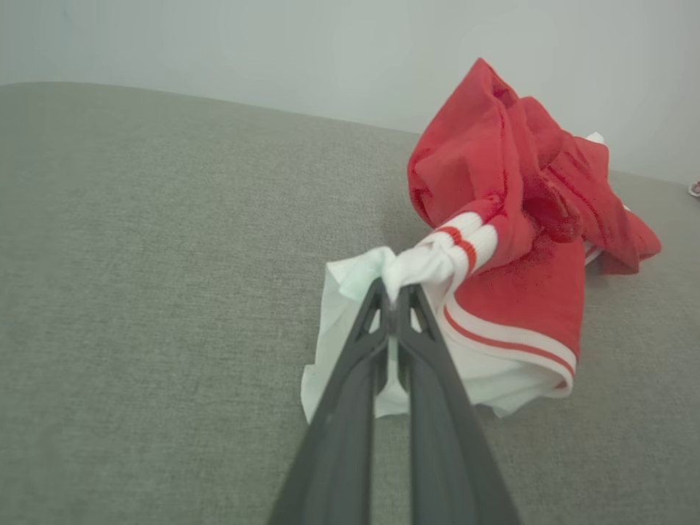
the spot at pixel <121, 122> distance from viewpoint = 13 inches
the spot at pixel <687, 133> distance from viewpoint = 22 inches
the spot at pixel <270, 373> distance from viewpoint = 7 inches
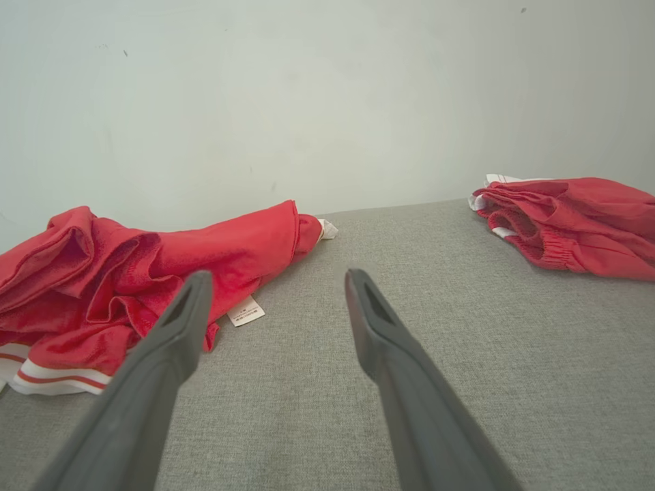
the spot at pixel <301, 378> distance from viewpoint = 8 inches
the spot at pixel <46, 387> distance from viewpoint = 7 inches
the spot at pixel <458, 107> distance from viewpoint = 21 inches
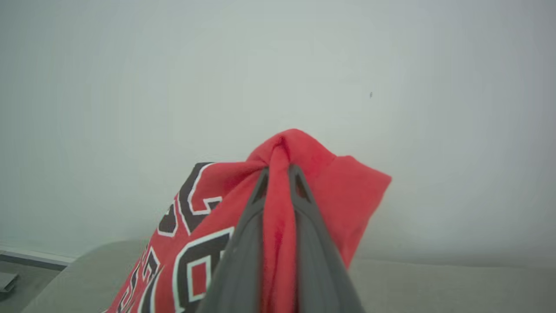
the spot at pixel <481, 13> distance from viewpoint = 11 inches
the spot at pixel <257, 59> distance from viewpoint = 13 inches
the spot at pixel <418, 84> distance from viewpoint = 13 inches
